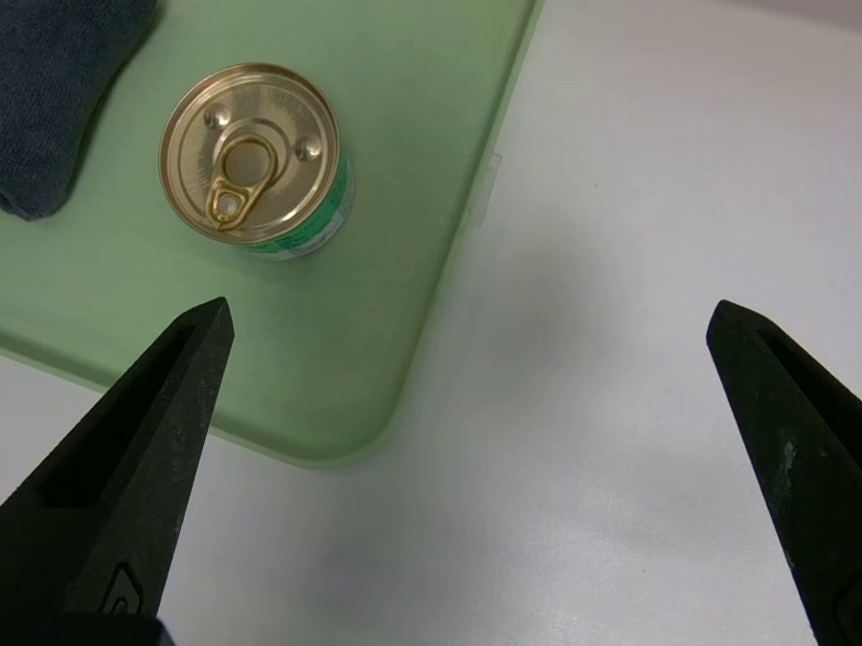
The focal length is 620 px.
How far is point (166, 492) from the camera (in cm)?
9.0
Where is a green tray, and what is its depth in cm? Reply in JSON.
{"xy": [61, 288], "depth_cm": 25.9}
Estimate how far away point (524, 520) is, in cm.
23.1
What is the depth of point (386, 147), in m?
0.250
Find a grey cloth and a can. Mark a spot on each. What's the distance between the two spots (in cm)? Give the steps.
Grey cloth: at (23, 58), depth ≈ 22.2 cm
Can: at (258, 170), depth ≈ 21.8 cm
Offset across the image ≈ 9.6 cm
Depth offset = 22.2 − 21.8 = 0.4 cm
Total distance = √(offset across the image² + depth offset²) = √(9.6² + 0.4²) = 9.6 cm
